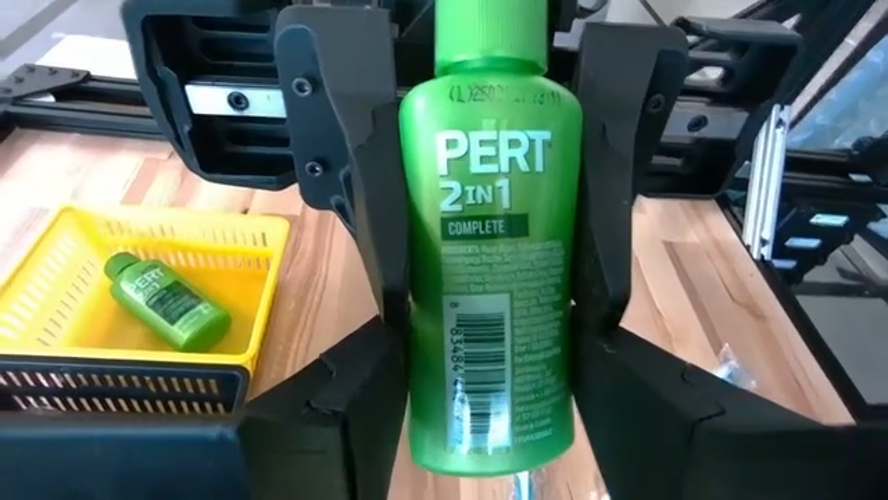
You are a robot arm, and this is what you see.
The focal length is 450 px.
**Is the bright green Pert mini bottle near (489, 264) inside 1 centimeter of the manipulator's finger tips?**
No

